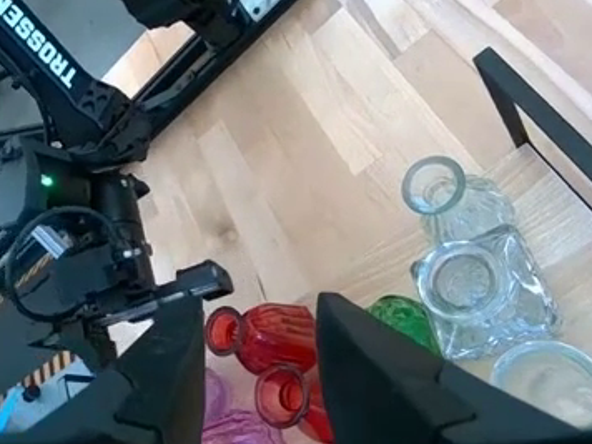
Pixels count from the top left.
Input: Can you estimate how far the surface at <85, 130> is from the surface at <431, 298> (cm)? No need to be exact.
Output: 31 cm
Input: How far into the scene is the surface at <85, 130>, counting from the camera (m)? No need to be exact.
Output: That's 0.44 m.
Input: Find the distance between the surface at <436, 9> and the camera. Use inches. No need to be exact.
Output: I'd say 22 in.
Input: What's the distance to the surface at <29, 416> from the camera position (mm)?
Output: 1842 mm.
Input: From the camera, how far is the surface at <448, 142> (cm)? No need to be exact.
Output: The surface at <448, 142> sits about 52 cm away.
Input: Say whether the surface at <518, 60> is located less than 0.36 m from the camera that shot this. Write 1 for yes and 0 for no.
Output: 0
